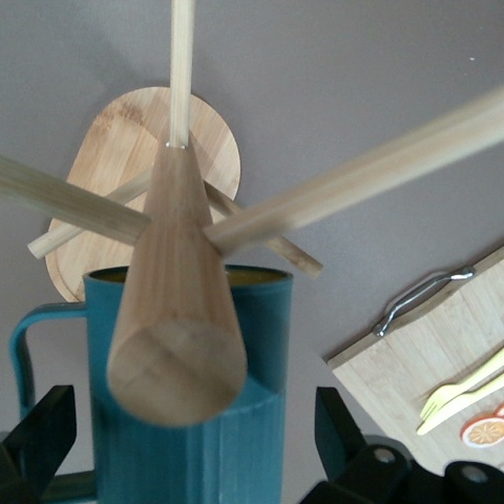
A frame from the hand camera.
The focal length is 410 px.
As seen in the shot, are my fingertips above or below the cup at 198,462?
Above.

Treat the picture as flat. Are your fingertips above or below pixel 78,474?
Above.

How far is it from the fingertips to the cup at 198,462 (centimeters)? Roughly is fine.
5 cm.

